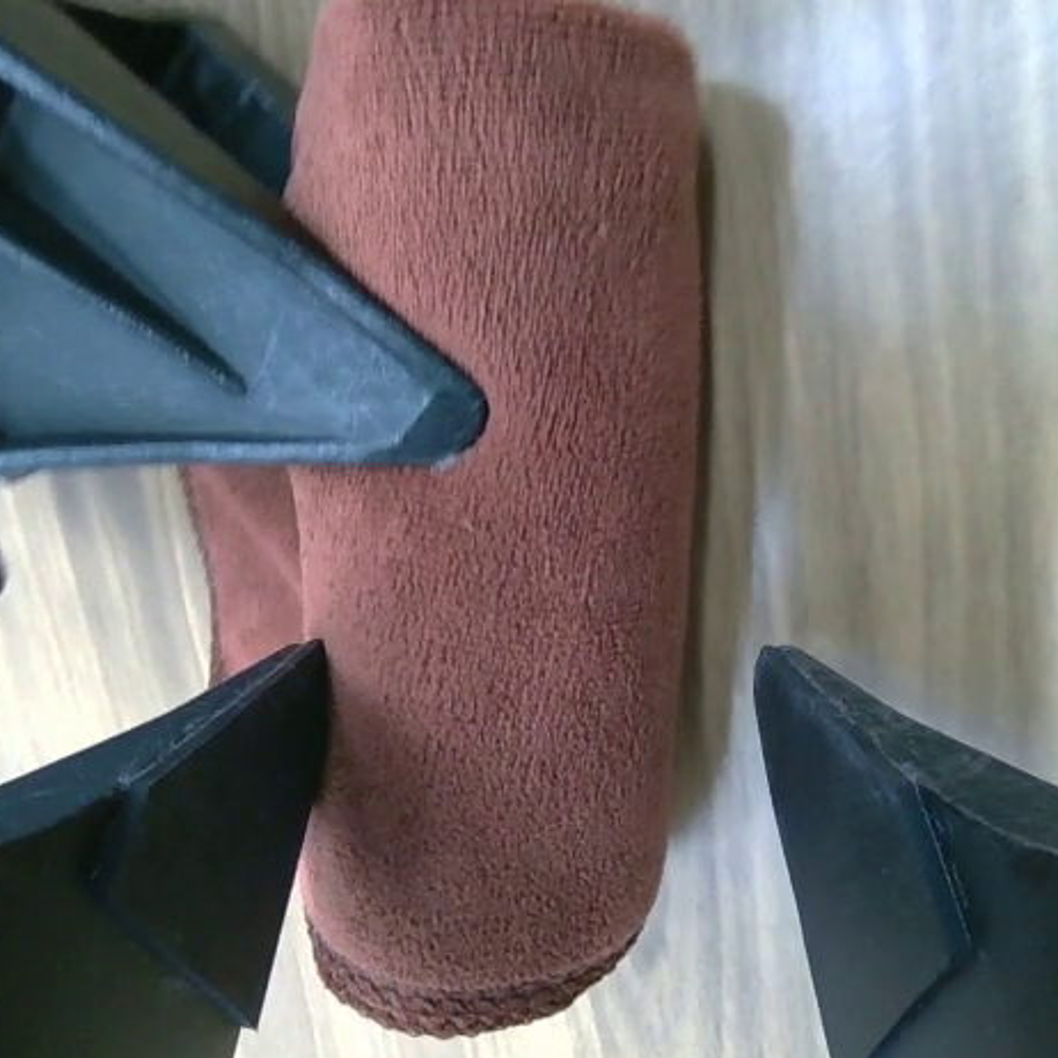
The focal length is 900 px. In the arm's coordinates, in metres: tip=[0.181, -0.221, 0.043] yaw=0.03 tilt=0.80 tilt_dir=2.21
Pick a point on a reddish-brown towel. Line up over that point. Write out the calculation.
Reddish-brown towel: at (495, 149)
Going straight down, the gripper lands at: (541, 660)
Error right in the image ≈ 0.003 m
Error up in the image ≈ 0.076 m
Image right, in the arm's axes = (cos(yaw), sin(yaw)) = (cos(0.03), sin(0.03)) = (1.000, 0.030)
Image up, in the arm's axes = (-sin(yaw), cos(yaw)) = (-0.030, 1.000)
Move = error right * image right + error up * image up = 0.003 * (1.000, 0.030) + 0.076 * (-0.030, 1.000) = (0.001, 0.076) m
Target = tip + move = (0.181, -0.221) + (0.001, 0.076) = (0.182, -0.145) m
Distance to move = sqrt(0.001^2 + 0.076^2) = 0.076 m
Lined up before the move (within 0.02 m)? 0.076 >= 0.02, so no
